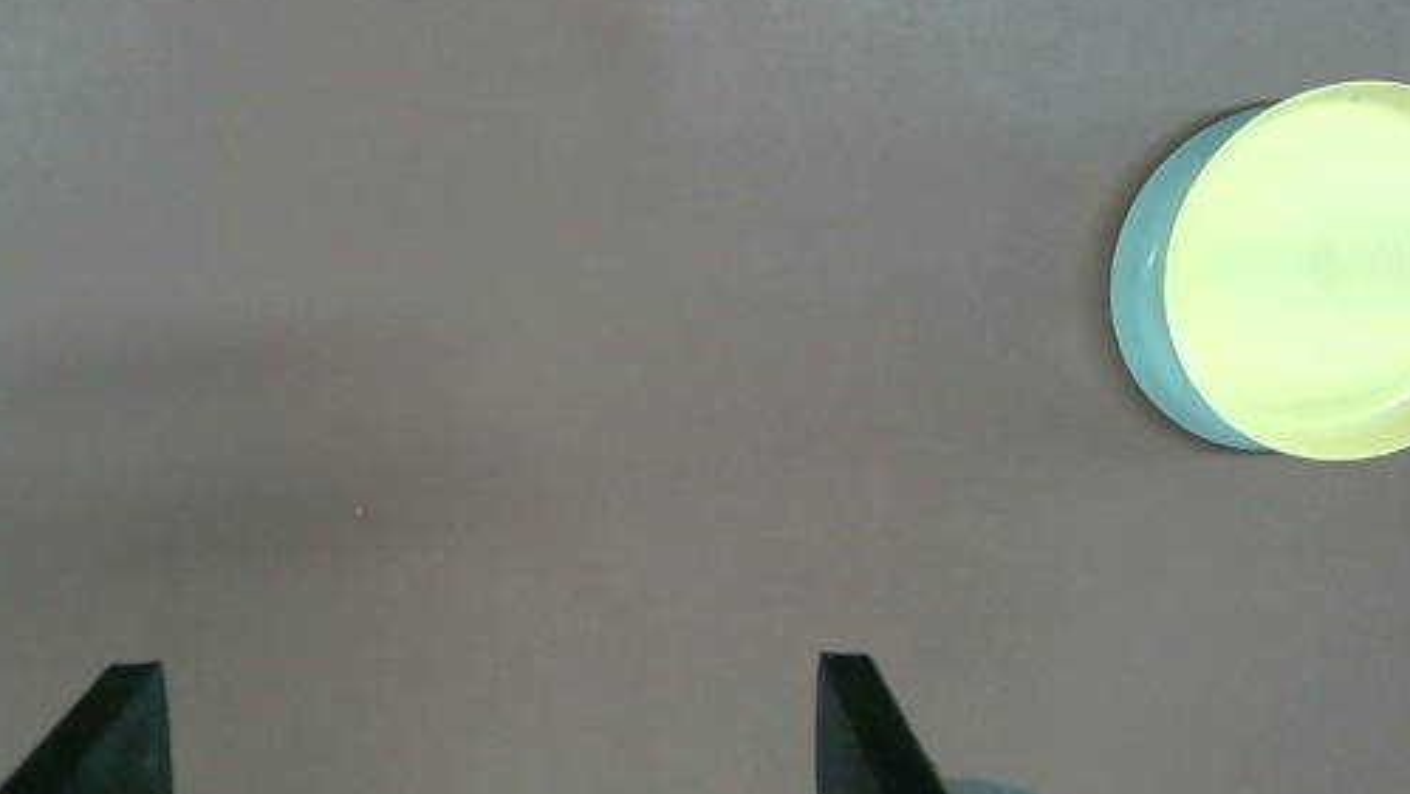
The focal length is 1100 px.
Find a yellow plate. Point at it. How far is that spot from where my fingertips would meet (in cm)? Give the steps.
Where the fingertips would meet: pixel (496, 677), depth ~ 16.4 cm
Yellow plate: pixel (1312, 252), depth ~ 53.7 cm
Forward = object depth - fingertip depth = 53.7 - 16.4 = 37.3 cm
Right of the fingertips ~ 38.0 cm
Down from the fingertips ~ -6.8 cm
Distance = sqrt(forward**2 + right**2 + down**2) = sqrt(37.3**2 + 38.0**2 + (-6.8)**2) = 53.7 cm
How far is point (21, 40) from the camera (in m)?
0.543
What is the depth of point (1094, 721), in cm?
58.8
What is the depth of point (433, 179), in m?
0.552
